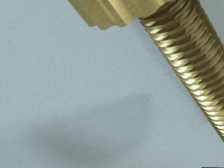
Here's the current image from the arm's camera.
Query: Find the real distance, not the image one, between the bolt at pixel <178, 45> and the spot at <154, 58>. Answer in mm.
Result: Roughly 33 mm
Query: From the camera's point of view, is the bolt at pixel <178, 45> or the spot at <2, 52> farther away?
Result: The spot at <2, 52>
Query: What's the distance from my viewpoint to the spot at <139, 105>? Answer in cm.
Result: Roughly 14.4 cm
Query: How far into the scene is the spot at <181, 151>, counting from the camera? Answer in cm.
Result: Roughly 16.5 cm
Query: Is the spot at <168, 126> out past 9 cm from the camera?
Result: Yes
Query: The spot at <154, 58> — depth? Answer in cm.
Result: Roughly 13.0 cm
